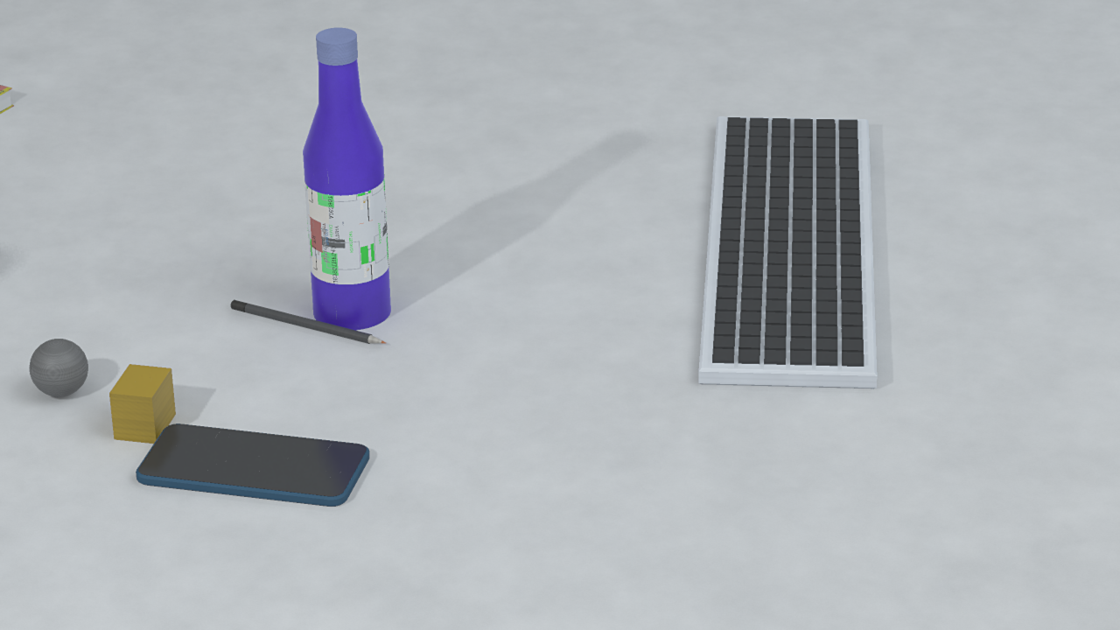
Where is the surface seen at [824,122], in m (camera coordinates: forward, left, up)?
(2.503, -0.226, 0.165)

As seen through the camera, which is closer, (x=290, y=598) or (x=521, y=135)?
(x=290, y=598)

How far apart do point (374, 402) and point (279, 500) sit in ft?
0.48

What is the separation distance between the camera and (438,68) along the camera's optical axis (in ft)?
8.70

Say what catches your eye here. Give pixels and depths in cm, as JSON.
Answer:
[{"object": "pen", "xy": [304, 322], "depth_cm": 223.5}, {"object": "bottle", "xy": [345, 194], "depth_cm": 217.8}]

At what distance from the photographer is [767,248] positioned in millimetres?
2303

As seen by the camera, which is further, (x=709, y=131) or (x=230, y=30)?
(x=230, y=30)

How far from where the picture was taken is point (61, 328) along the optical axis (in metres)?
2.24

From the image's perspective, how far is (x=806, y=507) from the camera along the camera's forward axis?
2.01 m

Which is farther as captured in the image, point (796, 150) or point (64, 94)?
point (64, 94)

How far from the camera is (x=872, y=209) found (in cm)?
239.7

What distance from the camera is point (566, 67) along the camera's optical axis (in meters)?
2.65

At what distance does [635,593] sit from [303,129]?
2.505 feet

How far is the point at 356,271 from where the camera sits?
2211mm

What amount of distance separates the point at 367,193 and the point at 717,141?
0.41 m

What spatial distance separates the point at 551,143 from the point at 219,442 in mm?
547

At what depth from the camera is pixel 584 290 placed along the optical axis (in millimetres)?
2285

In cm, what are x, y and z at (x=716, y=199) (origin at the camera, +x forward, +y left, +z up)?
(238.5, -12.7, 9.4)
